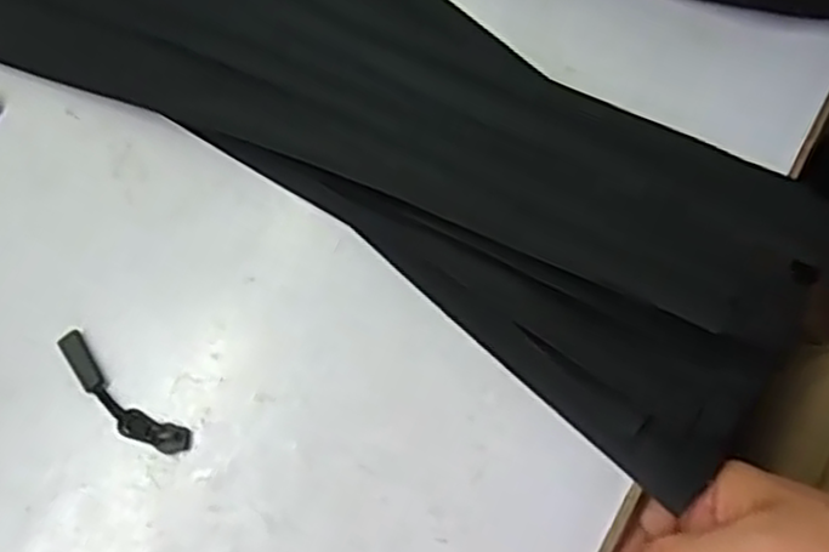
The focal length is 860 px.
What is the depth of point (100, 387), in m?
0.317
